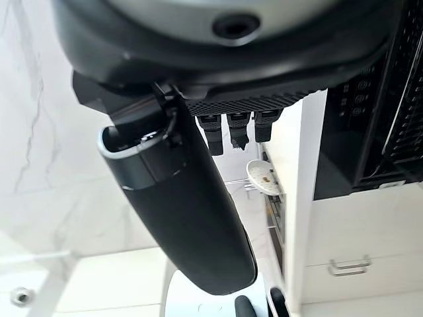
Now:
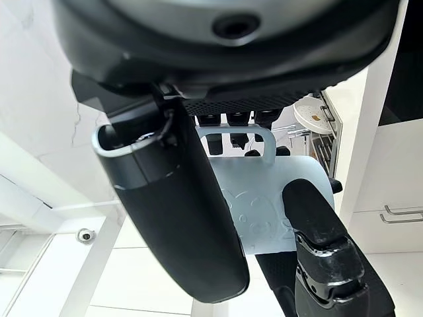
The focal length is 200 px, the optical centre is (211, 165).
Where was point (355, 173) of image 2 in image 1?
[300, 236]
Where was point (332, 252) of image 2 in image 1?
out of view
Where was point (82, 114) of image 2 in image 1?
[32, 159]
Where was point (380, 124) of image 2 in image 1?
[314, 198]
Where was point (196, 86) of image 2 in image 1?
on the gripper
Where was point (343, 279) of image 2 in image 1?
out of view
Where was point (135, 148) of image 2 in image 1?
moved
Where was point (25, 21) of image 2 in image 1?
out of view
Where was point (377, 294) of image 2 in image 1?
out of view
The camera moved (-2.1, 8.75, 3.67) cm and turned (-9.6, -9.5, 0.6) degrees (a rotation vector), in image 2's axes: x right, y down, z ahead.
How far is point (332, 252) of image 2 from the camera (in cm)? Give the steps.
In image 1: out of view, so can't triangulate
Depth by eye ≈ 10.4 cm
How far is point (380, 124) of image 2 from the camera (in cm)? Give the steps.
In image 1: (314, 198)
Lens distortion: small
With the camera's turn undone = (314, 198) rotated by (9.6, 9.5, -0.6) degrees = (359, 164)
Disparity in y = 164 - 124 = 40 px
Pixels from centre = 164 - 165 = -1 px
Depth = (focal length * move down - pixels from centre * move ahead) / disparity = (200 * 8.75 - (-1) * 3.67) / 40 = (1750 - (-3.67)) / 40 = 1753.67 / 40 = 43.8 cm
